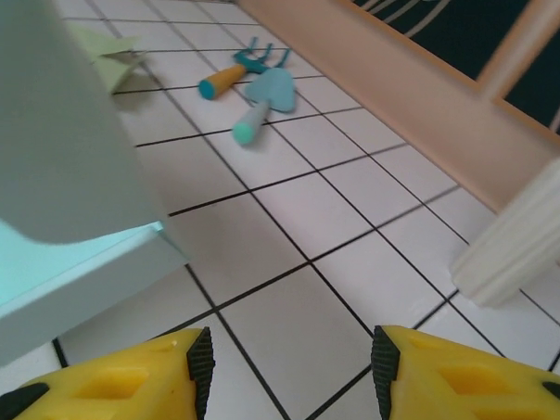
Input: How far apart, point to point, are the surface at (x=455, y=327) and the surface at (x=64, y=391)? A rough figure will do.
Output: 34 centimetres
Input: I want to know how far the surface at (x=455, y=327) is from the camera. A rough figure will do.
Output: 33 centimetres
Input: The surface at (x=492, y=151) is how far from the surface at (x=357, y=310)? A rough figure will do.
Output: 34 centimetres
